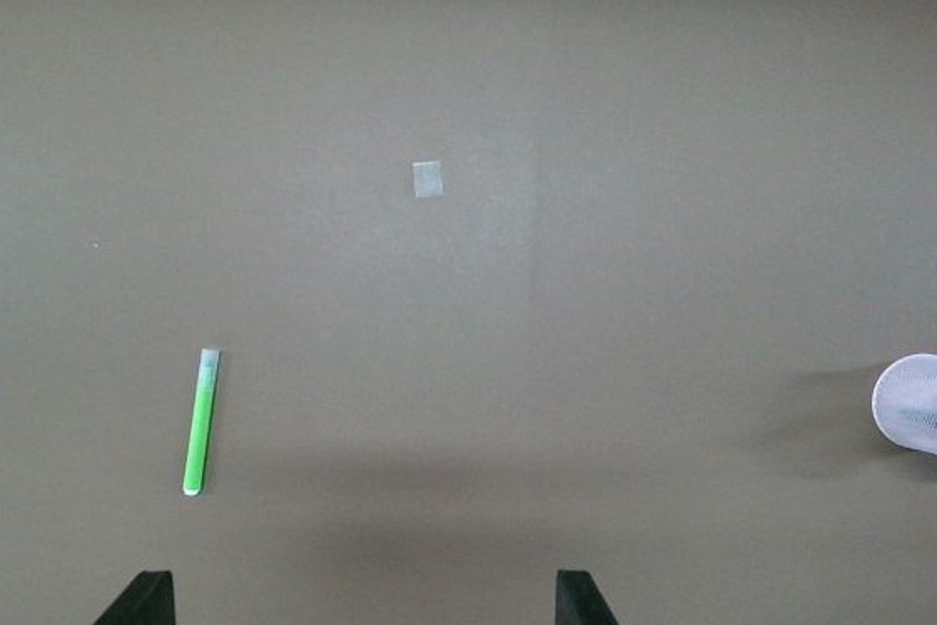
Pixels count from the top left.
From the fingertips, how far forward (along the gripper axis) is the green pen near (207,366)? A rough figure will do. 16 in
sideways + vertical offset from gripper axis to the green pen near (207,366)
A rough figure will do. 7 in left; 0 in up
